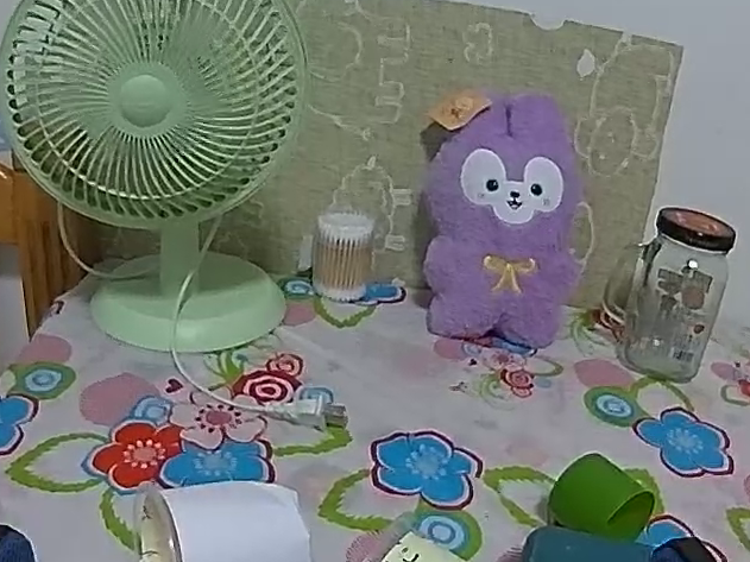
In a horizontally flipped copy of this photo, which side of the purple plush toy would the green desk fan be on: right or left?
right

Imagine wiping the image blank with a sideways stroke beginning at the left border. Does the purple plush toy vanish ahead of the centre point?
no

